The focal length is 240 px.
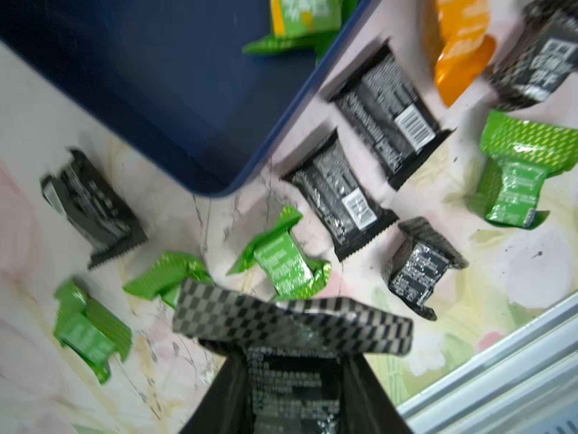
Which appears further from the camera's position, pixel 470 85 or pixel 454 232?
pixel 454 232

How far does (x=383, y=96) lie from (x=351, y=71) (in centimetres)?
3.0

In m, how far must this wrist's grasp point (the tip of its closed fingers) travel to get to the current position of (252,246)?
0.097

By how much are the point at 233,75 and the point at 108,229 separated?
14.2 centimetres

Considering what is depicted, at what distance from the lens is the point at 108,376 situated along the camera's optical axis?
0.741 feet

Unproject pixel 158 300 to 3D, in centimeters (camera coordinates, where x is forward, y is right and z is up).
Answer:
(22.4, -11.8, -7.1)

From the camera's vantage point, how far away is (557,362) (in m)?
0.211

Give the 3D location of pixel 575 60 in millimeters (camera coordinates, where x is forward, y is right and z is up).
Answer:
(143, 176, 90)

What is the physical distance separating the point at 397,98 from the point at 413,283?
0.126 metres

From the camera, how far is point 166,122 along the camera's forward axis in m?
0.185

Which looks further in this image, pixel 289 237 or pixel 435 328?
pixel 435 328

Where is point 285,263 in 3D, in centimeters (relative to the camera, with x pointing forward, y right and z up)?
(18.8, -0.3, -3.3)

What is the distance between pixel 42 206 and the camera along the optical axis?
21.1 cm

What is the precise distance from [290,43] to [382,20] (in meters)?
0.068

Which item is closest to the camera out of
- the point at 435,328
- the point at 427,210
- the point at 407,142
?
the point at 407,142

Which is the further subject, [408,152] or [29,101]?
[29,101]

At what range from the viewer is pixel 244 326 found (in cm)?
6.7

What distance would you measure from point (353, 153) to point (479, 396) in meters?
0.240

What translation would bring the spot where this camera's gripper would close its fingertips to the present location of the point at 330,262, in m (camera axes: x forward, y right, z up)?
(0.097, 0.030, 0.015)

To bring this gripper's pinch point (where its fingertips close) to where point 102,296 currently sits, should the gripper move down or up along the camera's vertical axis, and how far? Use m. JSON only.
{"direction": "down", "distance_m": 0.020}

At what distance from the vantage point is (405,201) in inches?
7.42

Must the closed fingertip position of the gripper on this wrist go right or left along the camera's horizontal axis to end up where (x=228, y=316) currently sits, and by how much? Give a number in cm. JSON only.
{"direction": "left", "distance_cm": 1.8}

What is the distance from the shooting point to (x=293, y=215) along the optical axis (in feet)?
0.571

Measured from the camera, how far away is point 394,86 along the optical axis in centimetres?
15.8

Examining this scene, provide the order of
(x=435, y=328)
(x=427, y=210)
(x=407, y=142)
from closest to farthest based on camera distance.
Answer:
(x=407, y=142)
(x=427, y=210)
(x=435, y=328)

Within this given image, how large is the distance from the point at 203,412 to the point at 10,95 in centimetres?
27.0

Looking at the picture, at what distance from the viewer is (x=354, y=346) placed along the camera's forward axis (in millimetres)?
69
